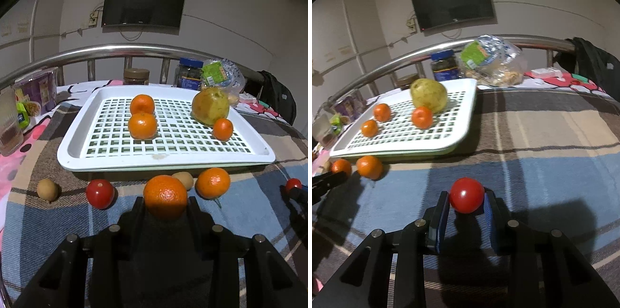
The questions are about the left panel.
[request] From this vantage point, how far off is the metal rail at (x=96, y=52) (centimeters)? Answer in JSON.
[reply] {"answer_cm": 40.2}
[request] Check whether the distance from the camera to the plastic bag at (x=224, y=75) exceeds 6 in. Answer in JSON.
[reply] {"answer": true}
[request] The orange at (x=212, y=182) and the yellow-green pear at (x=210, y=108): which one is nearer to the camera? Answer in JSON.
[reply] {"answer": "orange"}
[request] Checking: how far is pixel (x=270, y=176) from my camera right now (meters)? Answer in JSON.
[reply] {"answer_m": 0.192}
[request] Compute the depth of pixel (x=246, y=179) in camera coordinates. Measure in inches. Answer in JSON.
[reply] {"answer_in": 7.2}
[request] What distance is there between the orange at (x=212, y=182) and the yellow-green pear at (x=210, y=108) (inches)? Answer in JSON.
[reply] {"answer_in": 5.6}
